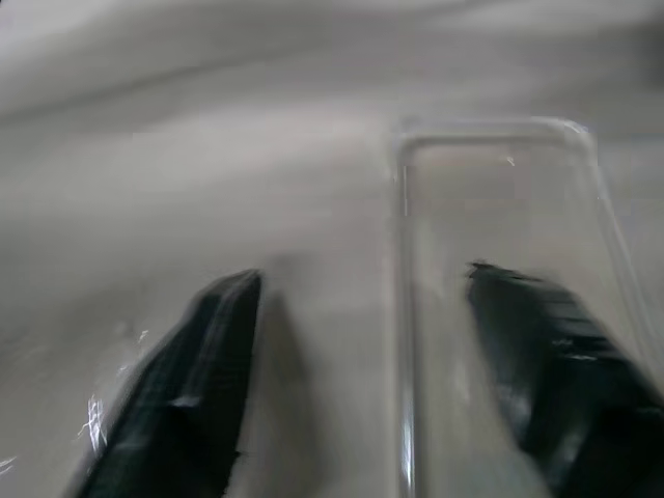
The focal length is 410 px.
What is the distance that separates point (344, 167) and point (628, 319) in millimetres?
86

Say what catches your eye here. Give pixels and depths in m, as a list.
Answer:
- case [498,198]: 0.122 m

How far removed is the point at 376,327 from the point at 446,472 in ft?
0.114

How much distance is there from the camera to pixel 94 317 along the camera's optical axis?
103 millimetres

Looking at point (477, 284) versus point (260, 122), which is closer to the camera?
point (477, 284)

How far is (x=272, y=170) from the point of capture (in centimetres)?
12.6

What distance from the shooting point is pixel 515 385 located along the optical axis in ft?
0.246

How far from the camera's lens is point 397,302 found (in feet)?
0.346

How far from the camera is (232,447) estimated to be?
0.236 feet

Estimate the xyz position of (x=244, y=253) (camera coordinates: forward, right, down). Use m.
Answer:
(0.112, -0.022, 0.001)

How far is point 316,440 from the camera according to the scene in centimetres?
8.9

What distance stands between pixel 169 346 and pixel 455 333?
67 mm

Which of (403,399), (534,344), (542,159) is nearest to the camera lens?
(534,344)

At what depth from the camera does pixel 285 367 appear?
0.097 metres

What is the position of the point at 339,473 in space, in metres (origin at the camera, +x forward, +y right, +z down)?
(0.085, 0.003, 0.047)

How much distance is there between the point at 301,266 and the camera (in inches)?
4.34

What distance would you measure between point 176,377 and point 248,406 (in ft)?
0.107
